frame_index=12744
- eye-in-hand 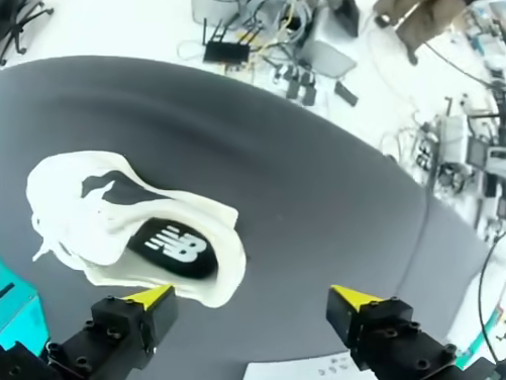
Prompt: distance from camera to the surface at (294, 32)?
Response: 79.1 centimetres.

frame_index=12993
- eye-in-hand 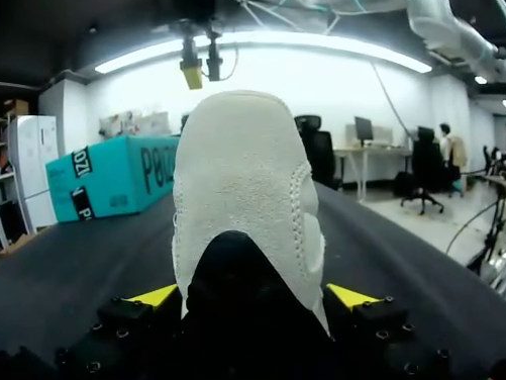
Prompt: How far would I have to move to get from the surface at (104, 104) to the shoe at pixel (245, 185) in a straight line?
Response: 400.3 centimetres.

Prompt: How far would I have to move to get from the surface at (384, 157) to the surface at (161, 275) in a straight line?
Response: 411.3 centimetres.

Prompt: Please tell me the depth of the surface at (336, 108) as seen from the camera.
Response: 311.0 centimetres.

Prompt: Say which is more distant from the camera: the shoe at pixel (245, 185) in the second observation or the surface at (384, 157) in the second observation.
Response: The surface at (384, 157) in the second observation.

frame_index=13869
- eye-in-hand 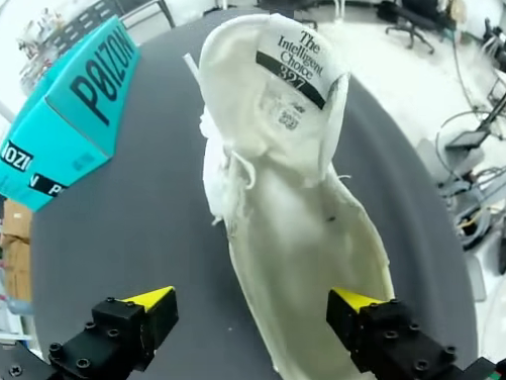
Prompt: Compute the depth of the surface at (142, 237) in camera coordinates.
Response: 21.4 centimetres.

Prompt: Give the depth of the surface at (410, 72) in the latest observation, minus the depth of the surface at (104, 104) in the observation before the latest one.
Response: -146.1 centimetres.

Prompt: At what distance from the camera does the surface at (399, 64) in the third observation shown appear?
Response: 139.9 centimetres.

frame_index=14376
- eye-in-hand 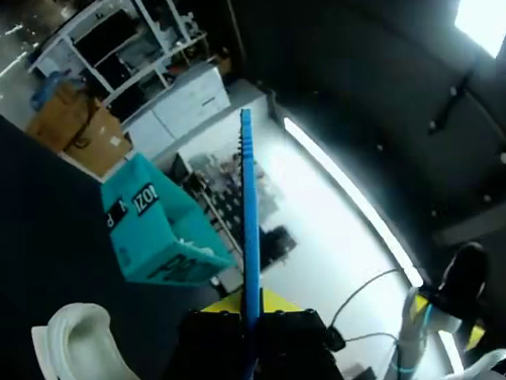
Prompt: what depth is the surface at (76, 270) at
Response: 24.9 centimetres.

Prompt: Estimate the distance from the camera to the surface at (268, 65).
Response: 369.7 centimetres.

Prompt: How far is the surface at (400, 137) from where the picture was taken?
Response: 235.5 centimetres.

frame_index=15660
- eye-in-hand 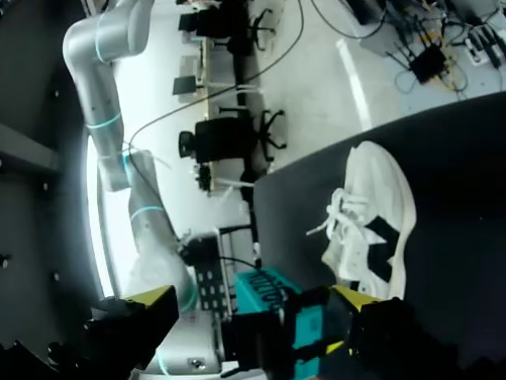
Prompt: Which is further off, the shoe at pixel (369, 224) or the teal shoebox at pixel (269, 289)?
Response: The teal shoebox.

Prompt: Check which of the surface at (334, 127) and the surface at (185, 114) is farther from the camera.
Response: The surface at (185, 114).

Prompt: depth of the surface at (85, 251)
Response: 227.1 centimetres.

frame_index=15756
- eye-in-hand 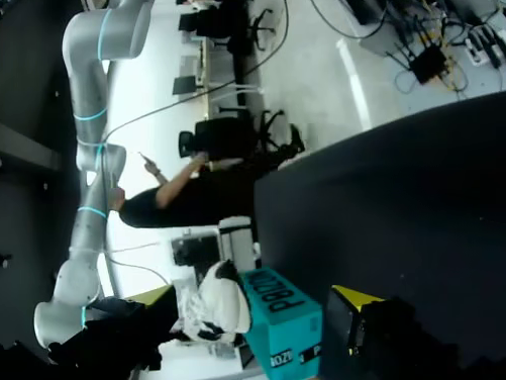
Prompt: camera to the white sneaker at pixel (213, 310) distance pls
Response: 30.6 centimetres.

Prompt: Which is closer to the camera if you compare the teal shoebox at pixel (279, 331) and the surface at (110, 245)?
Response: The teal shoebox at pixel (279, 331).

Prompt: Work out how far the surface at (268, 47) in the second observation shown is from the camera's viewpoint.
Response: 285.9 centimetres.

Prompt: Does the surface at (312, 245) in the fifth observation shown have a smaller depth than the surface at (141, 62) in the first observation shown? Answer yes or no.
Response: No.

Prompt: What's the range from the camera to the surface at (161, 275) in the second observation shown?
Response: 16.9 centimetres.

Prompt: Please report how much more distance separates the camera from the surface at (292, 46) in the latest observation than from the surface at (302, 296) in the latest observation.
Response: 128.1 centimetres.

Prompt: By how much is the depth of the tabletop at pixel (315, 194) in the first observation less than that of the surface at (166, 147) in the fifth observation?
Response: 275.6 centimetres.

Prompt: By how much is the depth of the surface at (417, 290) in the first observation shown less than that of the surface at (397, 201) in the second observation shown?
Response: 220.5 centimetres.

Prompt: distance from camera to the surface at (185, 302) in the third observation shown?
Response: 17.8 centimetres.

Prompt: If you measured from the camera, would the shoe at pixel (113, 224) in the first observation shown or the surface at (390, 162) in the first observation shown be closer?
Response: The shoe at pixel (113, 224) in the first observation shown.

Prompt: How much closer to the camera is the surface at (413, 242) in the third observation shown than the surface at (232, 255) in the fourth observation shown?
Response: 288.9 centimetres.

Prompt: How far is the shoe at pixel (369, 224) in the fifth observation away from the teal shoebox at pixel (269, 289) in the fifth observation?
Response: 48.5 centimetres.

